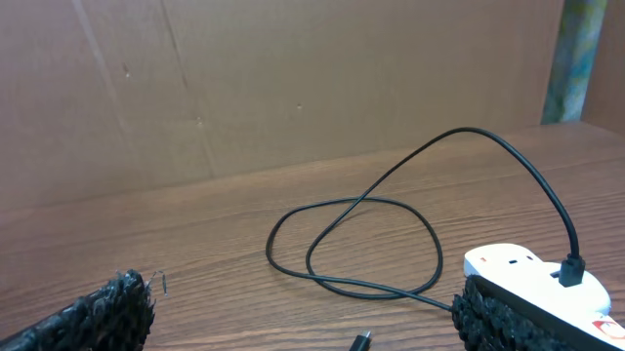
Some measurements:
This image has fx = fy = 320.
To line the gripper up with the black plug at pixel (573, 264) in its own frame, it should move 12.4 cm right and 2.9 cm down.
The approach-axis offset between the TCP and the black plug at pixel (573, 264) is 4.6 cm.
